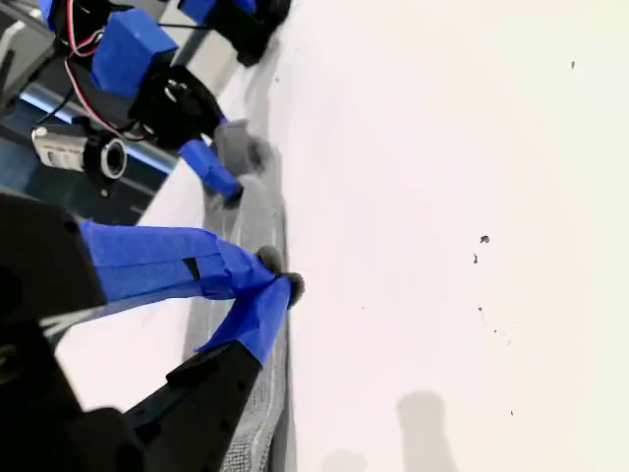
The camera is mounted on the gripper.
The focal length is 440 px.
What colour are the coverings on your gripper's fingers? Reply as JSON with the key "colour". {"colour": "blue"}
Looking at this photo, would you say pixel (327, 250) is nearer to the camera than pixel (462, 135)? Answer yes or no. no
Depth of the towel at (265, 401) from the viewer? (Unit: millimetres) 224 millimetres
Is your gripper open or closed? Your gripper is closed, or very nearly so, with its fingertips together.
Does pixel (423, 419) appear deeper in the image than pixel (295, 414)? Answer yes or no. no
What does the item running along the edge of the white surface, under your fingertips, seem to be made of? It seems to be made of soft woven fabric.
